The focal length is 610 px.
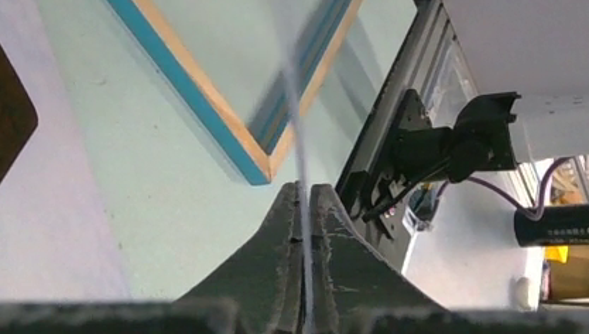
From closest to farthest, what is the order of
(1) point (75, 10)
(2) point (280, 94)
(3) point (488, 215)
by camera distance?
(1) point (75, 10) → (2) point (280, 94) → (3) point (488, 215)

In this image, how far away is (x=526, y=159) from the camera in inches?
24.28

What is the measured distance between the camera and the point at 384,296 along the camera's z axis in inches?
3.17

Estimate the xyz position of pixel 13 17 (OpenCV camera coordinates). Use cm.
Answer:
(-16.2, -8.6, 34.9)

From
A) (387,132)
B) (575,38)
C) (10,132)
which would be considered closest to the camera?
(10,132)

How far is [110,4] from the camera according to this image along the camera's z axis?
16.24 inches

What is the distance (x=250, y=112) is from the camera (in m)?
0.52

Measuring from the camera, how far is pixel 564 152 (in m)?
0.60

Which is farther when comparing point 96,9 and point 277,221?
point 96,9

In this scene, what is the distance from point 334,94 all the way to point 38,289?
1.207 ft

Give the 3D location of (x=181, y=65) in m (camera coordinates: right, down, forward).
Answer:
(-0.082, -0.074, 0.440)

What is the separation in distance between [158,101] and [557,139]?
39.4cm

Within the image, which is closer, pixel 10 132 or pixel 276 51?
pixel 10 132

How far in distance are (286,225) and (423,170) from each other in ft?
1.92

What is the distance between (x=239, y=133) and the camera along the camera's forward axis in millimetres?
482

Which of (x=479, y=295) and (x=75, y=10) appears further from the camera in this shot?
(x=479, y=295)

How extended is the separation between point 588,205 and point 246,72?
28.34 inches

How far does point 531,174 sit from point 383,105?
19.79 inches

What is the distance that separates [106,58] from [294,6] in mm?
241

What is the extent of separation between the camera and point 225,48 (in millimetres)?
503

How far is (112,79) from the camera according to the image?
0.41 m

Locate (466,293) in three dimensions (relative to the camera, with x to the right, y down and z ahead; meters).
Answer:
(0.240, 0.174, 0.853)

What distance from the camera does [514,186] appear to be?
1.07 m
